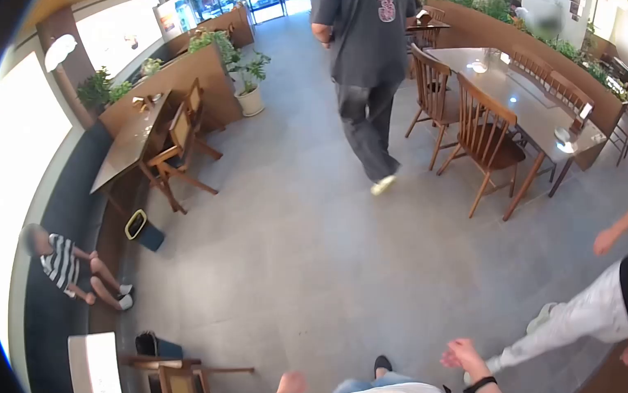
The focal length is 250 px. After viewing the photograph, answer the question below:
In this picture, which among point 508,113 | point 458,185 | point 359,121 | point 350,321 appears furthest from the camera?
point 458,185

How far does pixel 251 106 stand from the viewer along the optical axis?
2.411m

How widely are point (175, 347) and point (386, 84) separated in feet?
6.603

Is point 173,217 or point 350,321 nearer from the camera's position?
point 350,321

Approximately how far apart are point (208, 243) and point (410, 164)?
1531mm

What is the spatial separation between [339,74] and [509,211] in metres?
1.346

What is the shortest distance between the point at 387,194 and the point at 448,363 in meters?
1.161

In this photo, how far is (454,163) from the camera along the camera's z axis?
5.444ft

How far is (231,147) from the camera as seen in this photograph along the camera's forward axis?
86.84 inches

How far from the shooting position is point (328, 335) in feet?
3.919

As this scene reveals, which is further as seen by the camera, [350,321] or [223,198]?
[223,198]

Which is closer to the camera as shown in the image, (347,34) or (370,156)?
(347,34)

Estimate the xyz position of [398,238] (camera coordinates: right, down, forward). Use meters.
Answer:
(0.477, 0.241, 1.366)

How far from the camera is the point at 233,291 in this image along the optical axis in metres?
1.385

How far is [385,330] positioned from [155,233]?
1.881 m

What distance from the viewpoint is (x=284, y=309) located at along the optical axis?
130.5 cm

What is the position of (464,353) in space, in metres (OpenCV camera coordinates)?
(0.334, 0.367, 0.422)

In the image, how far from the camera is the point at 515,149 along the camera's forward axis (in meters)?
1.152

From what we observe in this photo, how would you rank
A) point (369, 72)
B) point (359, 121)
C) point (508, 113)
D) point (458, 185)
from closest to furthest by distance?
point (508, 113), point (369, 72), point (359, 121), point (458, 185)

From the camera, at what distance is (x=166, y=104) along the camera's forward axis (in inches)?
71.90

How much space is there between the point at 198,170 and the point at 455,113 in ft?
7.593

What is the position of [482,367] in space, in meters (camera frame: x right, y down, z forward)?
(0.356, 0.383, 0.365)

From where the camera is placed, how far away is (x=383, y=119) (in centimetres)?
147.1
